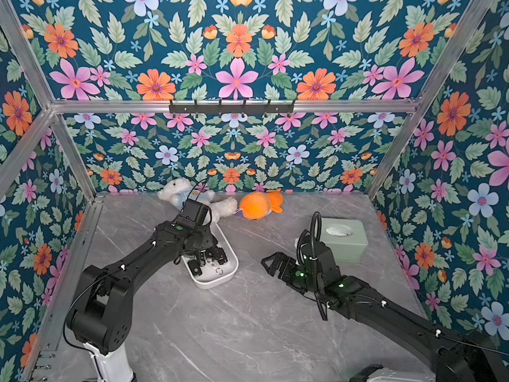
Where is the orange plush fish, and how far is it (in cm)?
(255, 205), 109.1 cm
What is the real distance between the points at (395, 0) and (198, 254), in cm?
89.1
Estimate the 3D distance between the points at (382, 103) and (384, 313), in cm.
73.2
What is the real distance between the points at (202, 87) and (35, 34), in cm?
47.4
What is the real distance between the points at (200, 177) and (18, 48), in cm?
69.2
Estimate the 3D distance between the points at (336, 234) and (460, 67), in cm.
57.7
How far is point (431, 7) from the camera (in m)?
0.755
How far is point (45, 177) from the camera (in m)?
0.968
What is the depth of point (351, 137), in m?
1.062
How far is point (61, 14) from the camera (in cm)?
76.3
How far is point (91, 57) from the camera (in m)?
0.842
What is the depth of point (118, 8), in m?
0.749
